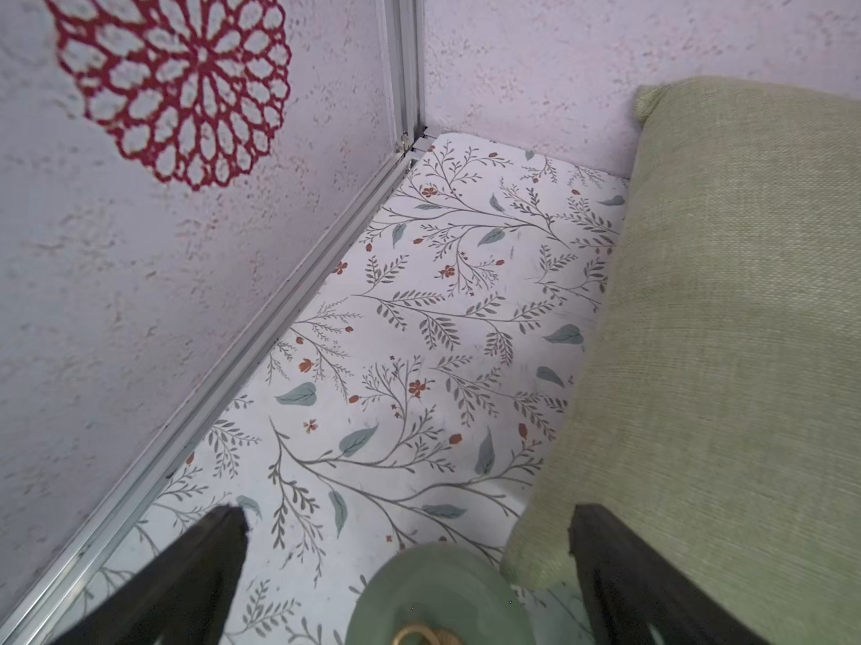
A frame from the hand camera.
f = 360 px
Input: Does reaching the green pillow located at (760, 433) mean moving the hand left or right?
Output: right
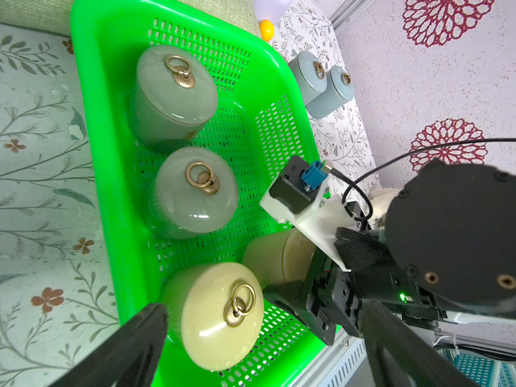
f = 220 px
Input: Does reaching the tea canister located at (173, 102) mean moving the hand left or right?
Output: left
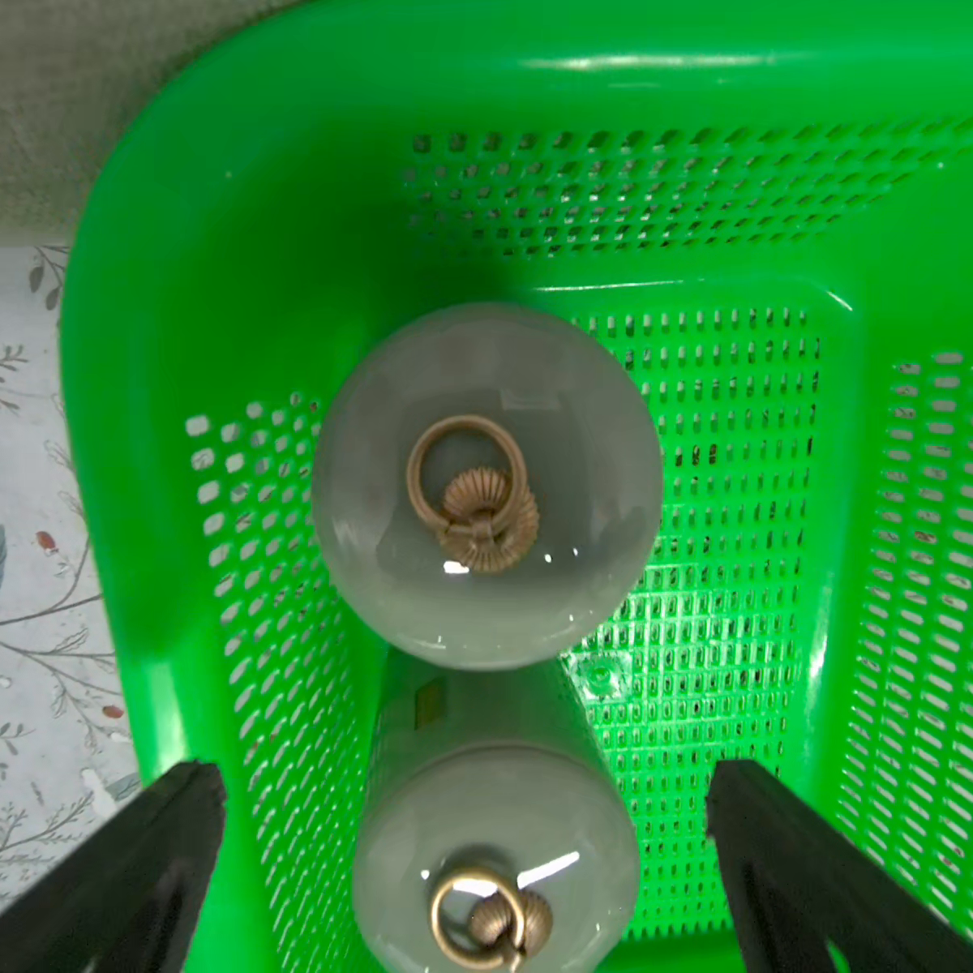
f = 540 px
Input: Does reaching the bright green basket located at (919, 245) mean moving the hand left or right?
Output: right
